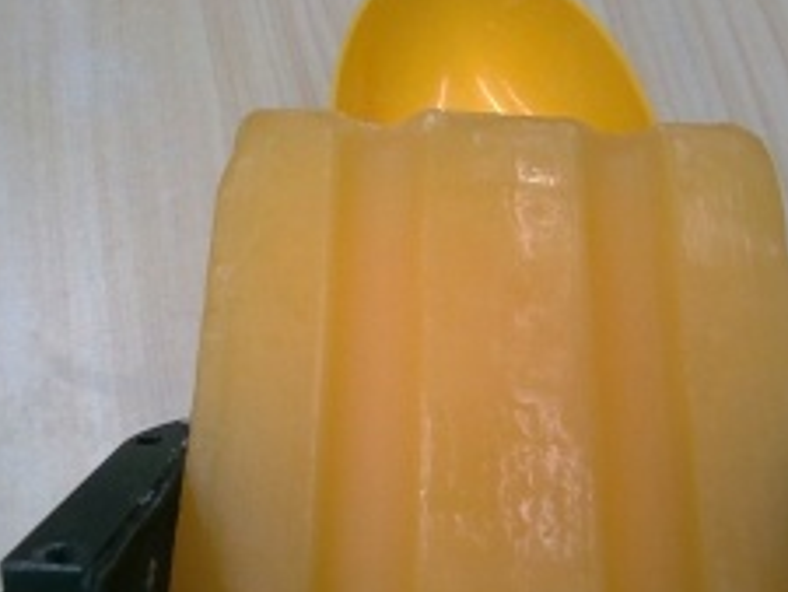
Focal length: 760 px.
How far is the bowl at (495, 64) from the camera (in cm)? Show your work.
True size ~ 6.9 cm
Edges: (346, 48), (626, 61)
Size in the image = sqrt((626 - 346)**2 + (61 - 48)**2) = 280 px
Distance = focal length * true size / size in the image = 760 * 6.9 / 280 = 18.7 cm
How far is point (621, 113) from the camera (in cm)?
18.4
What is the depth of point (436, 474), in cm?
7.7
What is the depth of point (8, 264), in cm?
22.0
